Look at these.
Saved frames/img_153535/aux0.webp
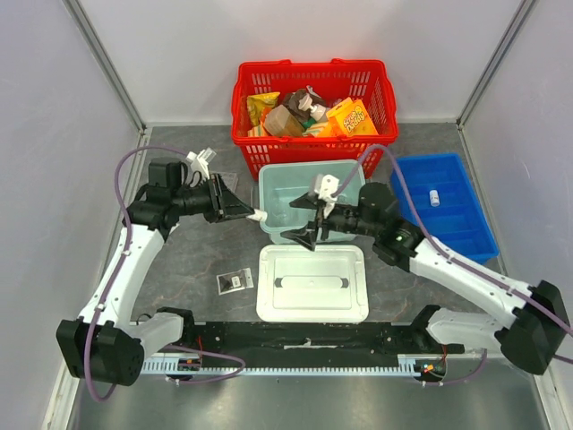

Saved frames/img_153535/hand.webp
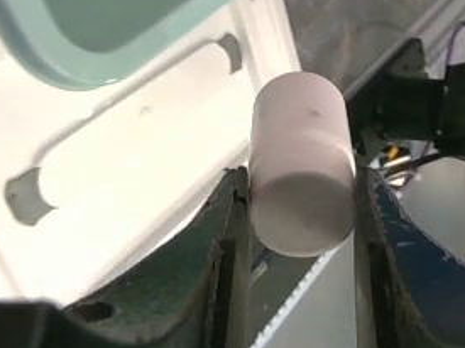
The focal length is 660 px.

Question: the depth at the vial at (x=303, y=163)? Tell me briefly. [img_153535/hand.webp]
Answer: Maybe 139 mm.

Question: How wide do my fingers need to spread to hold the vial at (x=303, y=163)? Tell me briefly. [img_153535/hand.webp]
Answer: About 23 mm.

